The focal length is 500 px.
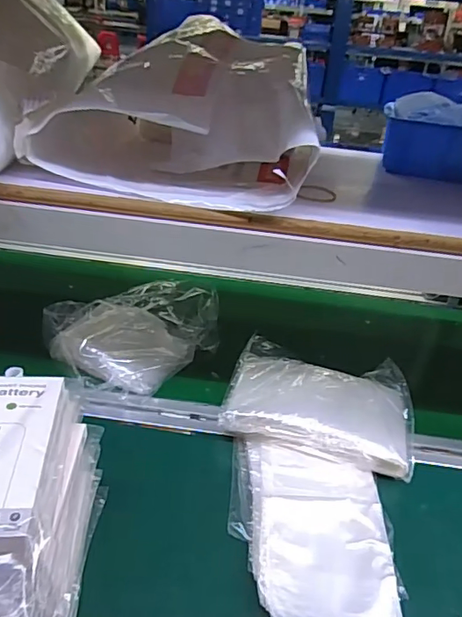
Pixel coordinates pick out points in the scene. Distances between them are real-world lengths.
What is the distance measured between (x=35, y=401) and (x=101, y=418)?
17.2 centimetres

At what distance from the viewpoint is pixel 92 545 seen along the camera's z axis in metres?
0.404

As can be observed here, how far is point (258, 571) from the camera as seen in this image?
0.390 meters

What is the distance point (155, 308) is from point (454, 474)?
0.410m

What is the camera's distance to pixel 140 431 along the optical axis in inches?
20.36

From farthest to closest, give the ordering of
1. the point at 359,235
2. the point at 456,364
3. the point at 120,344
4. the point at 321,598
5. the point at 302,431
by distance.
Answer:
the point at 456,364, the point at 120,344, the point at 302,431, the point at 359,235, the point at 321,598

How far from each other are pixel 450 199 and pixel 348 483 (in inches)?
12.80

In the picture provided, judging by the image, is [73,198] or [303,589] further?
[73,198]

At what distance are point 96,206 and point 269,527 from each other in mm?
321

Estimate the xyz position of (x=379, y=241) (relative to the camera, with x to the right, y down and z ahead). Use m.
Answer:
(0.132, -0.060, 0.444)

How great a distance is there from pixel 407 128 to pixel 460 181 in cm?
8.9

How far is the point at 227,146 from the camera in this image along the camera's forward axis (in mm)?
467

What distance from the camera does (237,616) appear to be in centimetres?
38.8

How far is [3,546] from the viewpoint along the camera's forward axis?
10.36 inches

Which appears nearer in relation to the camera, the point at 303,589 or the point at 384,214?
the point at 303,589

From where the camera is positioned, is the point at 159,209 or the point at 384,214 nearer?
the point at 159,209

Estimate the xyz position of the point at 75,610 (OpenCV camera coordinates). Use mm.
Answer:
(-108, 209, 346)

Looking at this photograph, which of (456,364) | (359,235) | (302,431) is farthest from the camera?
(456,364)

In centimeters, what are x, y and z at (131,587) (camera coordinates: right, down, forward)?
(-7.7, 21.7, 38.8)

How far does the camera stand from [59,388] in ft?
1.219

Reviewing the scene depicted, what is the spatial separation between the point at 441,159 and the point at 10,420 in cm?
53.1

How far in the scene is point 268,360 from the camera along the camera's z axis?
1.890 ft

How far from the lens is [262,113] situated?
46.8cm
